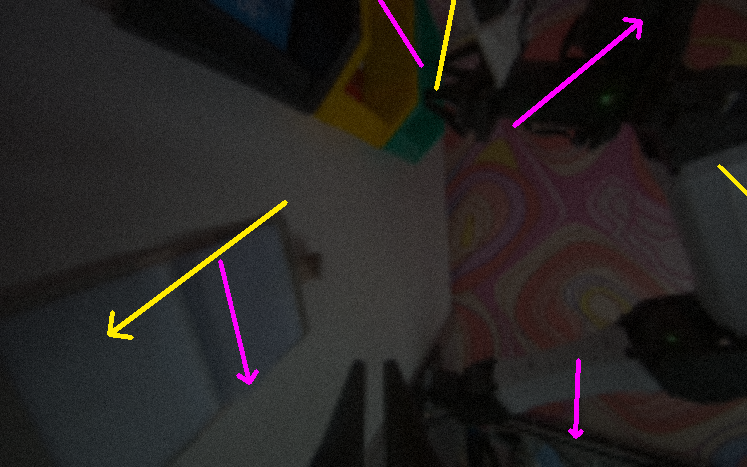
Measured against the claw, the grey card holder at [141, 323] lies left.
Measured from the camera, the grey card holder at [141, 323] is 130 millimeters away.
